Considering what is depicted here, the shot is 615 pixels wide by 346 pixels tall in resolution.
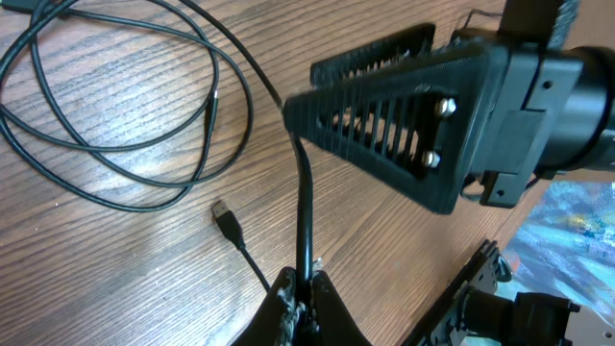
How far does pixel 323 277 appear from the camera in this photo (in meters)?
0.085

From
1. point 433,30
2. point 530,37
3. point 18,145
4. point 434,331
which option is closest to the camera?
point 530,37

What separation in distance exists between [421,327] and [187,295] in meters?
0.352

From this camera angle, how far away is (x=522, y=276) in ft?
3.365

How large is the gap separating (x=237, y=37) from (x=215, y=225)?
17.9 centimetres

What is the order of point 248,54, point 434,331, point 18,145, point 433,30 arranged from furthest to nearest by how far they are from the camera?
point 434,331, point 248,54, point 18,145, point 433,30

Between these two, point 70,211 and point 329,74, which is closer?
point 329,74

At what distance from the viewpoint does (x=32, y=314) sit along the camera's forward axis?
21.2 cm

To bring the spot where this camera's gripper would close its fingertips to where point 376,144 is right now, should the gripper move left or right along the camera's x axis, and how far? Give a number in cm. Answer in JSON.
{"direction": "right", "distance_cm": 3.0}

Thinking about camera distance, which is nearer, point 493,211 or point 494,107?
point 494,107

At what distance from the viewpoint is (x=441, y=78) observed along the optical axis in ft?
0.358

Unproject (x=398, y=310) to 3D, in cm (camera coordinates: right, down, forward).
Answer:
(12.7, 19.4, 43.8)

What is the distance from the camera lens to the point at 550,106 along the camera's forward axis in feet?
0.370

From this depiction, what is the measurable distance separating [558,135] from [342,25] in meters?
0.299

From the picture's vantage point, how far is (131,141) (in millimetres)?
247

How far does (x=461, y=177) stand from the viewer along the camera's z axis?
0.121 m

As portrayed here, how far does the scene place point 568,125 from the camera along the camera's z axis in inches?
5.26

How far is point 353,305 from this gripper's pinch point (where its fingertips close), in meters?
0.325

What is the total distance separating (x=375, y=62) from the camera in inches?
7.80

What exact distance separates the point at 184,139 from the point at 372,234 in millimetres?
260

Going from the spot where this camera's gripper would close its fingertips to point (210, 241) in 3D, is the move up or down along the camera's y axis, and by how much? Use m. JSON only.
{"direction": "down", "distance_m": 0.028}

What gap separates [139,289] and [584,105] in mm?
306

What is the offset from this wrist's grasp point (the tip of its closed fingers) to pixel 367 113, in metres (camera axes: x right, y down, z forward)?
(0.025, -0.058, 0.031)

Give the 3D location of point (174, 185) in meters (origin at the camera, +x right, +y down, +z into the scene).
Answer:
(-0.113, 0.009, 0.263)

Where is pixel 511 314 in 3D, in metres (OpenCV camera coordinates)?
(0.269, 0.186, 0.408)

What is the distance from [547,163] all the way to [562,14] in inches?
2.55

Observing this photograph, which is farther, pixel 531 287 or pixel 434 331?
pixel 531 287
